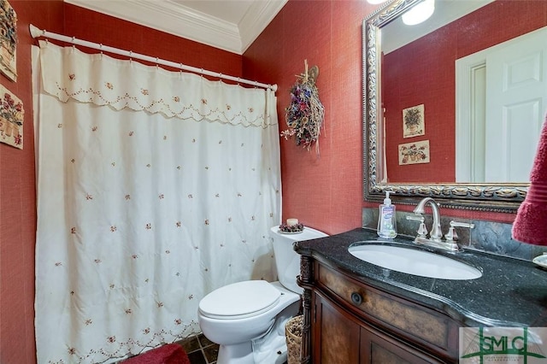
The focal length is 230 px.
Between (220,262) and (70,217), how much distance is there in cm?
96

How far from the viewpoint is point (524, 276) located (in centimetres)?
56

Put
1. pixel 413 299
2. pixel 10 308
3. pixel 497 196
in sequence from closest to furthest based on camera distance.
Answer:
pixel 413 299 < pixel 497 196 < pixel 10 308

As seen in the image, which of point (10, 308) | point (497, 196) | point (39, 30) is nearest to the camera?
point (497, 196)

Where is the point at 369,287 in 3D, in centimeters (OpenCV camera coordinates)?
(25, 28, 60)

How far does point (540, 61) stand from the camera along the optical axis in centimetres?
68

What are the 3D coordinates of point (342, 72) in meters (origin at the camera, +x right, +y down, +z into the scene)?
(0.38, -0.61, 1.26)

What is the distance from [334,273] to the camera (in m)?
0.73

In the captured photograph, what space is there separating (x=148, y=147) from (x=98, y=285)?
2.95 ft

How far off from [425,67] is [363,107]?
0.28m

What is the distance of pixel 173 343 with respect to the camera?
1.57 meters

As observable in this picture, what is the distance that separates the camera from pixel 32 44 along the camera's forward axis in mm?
1217

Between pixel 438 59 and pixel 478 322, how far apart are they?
3.09 feet

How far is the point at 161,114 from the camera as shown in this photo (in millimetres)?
1530

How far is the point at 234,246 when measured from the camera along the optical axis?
1787mm

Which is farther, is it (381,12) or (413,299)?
(381,12)

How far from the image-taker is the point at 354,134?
1206 mm

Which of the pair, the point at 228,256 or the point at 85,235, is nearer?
the point at 85,235

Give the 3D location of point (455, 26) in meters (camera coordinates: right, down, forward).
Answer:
(0.68, -0.58, 0.85)

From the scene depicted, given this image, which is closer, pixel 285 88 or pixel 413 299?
pixel 413 299

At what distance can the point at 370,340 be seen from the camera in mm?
610

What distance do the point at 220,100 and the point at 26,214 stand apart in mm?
1272

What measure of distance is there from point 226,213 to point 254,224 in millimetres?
252
